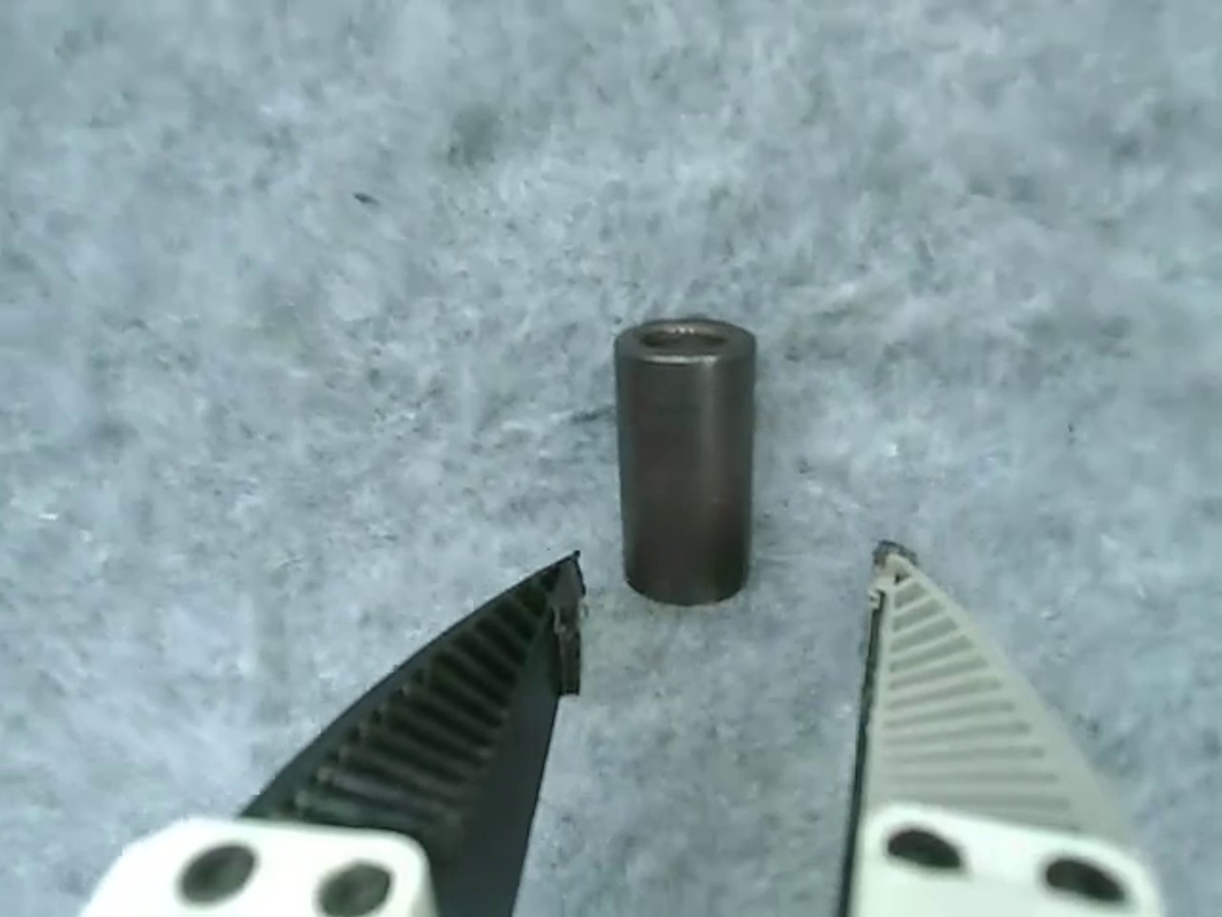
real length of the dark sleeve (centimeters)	3.8
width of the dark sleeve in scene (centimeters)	1.7
